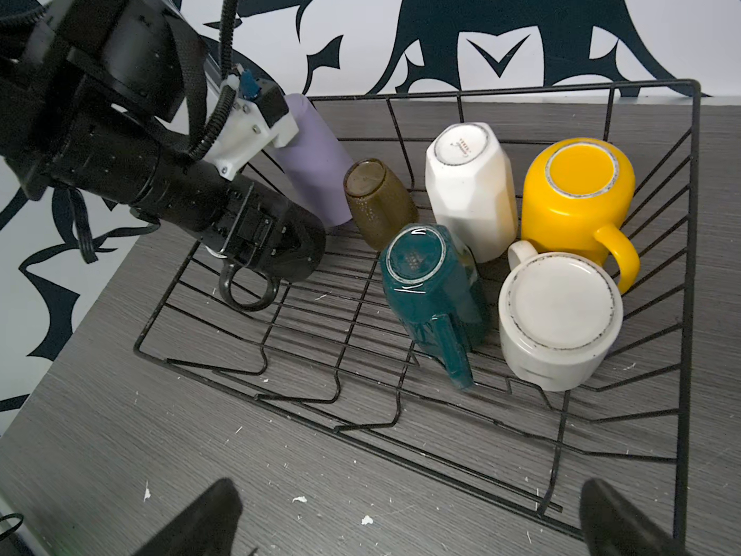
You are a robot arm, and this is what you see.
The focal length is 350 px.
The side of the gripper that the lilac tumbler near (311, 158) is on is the left.
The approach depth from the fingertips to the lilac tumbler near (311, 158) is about 34.1 centimetres.
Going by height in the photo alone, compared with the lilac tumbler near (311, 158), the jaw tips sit lower.
